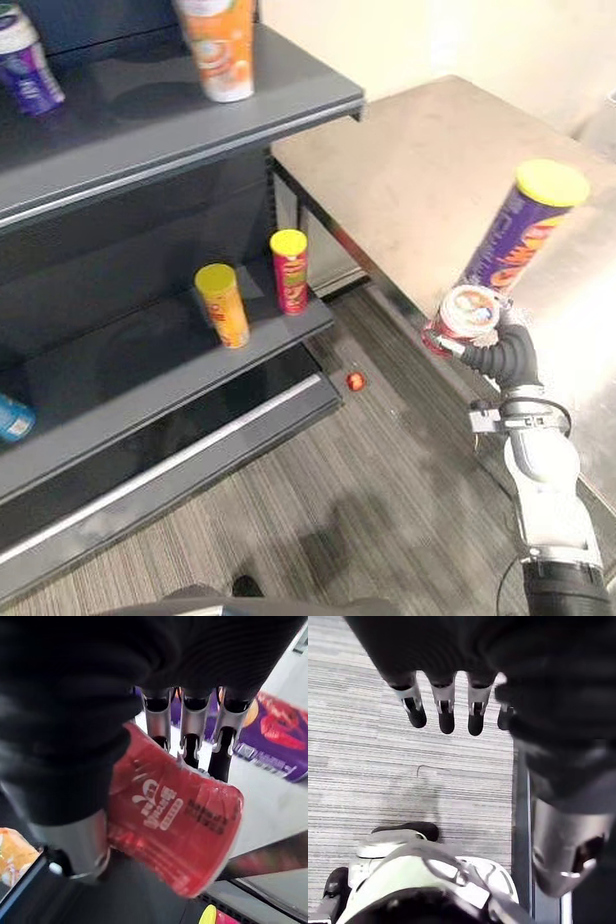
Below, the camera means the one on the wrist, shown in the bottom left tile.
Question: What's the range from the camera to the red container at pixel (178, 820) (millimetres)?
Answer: 85mm.

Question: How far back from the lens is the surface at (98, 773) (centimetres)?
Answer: 5.9cm.

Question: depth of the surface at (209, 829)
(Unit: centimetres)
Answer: 8.4cm.

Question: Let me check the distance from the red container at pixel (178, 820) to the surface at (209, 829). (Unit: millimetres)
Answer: 14mm.

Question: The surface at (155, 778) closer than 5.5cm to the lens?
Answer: No.

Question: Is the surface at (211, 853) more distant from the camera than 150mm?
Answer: No.

